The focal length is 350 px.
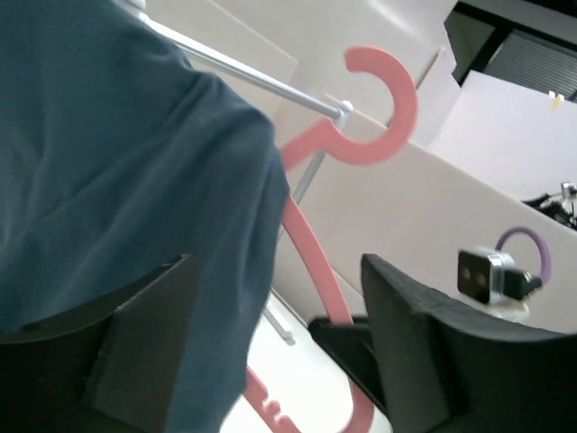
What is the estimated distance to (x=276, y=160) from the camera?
218 millimetres

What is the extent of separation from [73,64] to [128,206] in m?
0.084

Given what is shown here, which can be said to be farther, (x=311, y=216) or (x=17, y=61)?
(x=311, y=216)

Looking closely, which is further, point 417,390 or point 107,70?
point 107,70

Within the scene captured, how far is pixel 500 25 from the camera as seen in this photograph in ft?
9.930

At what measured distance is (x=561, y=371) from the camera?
45 mm

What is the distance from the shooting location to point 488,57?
3.086 metres

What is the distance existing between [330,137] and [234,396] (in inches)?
7.25

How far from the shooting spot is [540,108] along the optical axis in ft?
5.358

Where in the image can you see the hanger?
(311, 244)

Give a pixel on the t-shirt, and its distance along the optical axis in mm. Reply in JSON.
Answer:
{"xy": [118, 162], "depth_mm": 202}

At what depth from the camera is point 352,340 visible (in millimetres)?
254

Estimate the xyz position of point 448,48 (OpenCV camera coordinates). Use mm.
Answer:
(673, -740, 1493)

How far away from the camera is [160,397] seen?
0.356ft

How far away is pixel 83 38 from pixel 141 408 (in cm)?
19.4

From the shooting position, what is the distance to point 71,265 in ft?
0.656

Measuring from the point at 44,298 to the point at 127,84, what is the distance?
0.432 feet

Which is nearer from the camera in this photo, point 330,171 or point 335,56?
point 330,171

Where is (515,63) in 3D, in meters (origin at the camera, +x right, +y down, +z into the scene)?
(1.906, -1.342, 2.965)
